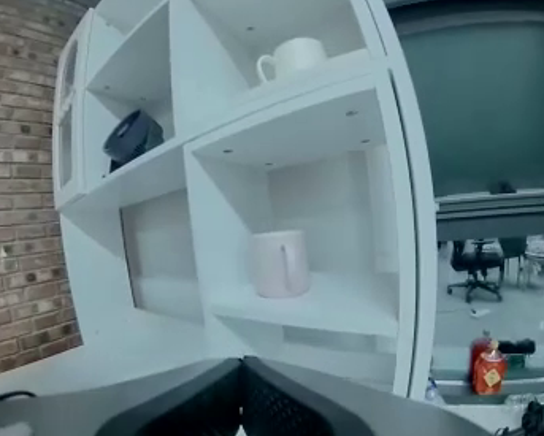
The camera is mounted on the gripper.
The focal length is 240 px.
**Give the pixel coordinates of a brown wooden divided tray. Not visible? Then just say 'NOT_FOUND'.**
NOT_FOUND

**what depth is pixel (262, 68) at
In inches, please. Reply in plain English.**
I'd estimate 13.0 inches.

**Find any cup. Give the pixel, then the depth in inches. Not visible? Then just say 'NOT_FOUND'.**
(278, 265), 12.9 inches

